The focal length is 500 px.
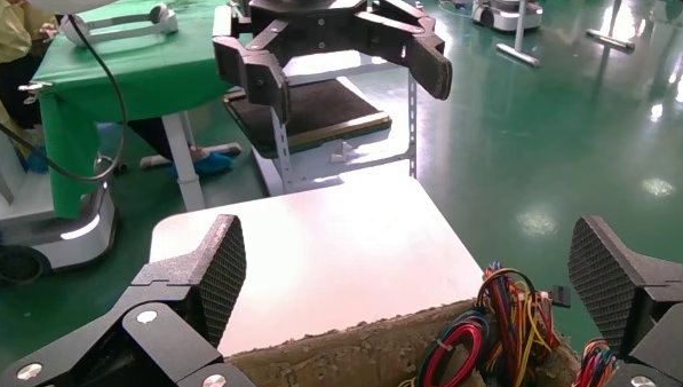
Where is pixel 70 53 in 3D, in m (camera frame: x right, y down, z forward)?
(-0.758, -0.393, 1.448)

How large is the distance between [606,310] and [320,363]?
34.1 cm

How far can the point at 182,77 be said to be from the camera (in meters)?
1.34

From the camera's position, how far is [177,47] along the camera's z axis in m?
1.43

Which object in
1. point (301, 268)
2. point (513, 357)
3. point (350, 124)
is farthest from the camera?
point (350, 124)

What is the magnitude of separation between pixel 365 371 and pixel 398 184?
663 mm

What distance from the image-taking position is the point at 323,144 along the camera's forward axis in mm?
1743

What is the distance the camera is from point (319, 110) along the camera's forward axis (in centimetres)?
187.3

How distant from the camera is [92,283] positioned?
1806mm

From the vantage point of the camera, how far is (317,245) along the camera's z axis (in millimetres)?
924

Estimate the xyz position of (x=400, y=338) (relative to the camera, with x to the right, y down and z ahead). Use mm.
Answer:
(53, 127, 435)

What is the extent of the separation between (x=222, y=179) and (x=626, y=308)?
7.527ft

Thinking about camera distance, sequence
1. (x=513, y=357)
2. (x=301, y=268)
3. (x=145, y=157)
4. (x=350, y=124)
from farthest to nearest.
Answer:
(x=145, y=157)
(x=350, y=124)
(x=301, y=268)
(x=513, y=357)

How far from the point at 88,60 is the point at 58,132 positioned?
0.757 feet

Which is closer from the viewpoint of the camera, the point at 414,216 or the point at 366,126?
the point at 414,216

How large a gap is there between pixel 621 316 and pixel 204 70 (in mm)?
1361

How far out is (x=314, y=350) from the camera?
423 mm

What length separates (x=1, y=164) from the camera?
174.2cm

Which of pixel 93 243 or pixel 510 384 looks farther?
pixel 93 243

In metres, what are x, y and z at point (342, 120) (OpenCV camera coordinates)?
(0.007, -0.259, 1.792)

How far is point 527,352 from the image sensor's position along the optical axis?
391mm

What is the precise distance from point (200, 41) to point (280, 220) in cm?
73.0

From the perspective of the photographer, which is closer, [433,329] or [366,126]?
[433,329]
